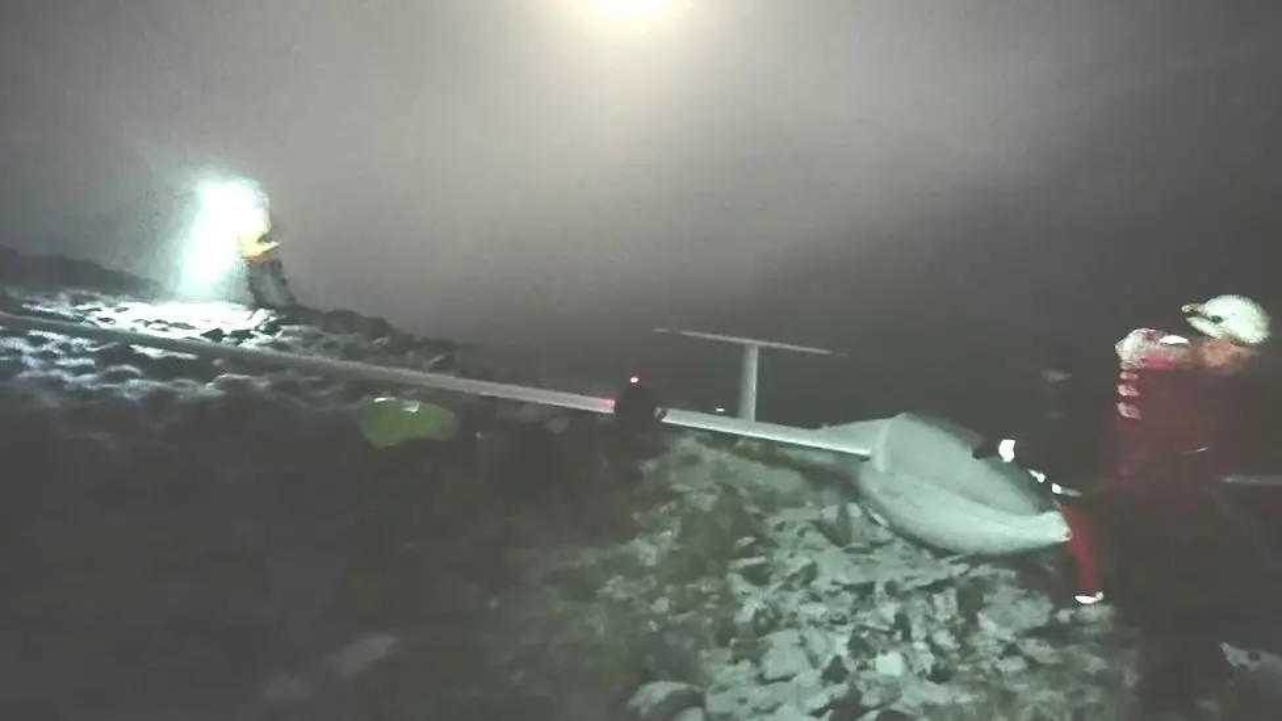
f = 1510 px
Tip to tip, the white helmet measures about twenty-seven centimetres.
